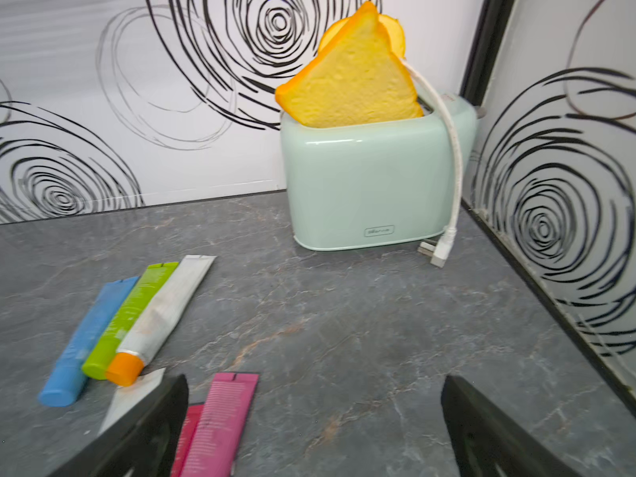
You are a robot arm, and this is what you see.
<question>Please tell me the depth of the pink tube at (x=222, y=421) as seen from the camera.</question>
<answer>About 23.1 cm</answer>
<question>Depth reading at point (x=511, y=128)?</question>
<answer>About 39.7 cm</answer>
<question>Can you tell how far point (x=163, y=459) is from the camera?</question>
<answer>About 8.2 cm</answer>
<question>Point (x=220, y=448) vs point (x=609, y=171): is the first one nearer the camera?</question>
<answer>Yes</answer>
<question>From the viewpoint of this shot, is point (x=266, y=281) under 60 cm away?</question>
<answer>Yes</answer>
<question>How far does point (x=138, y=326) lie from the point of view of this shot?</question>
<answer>About 29.2 cm</answer>
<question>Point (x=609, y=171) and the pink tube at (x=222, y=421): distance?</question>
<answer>About 44.4 cm</answer>
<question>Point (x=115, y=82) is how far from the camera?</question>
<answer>About 40.7 cm</answer>
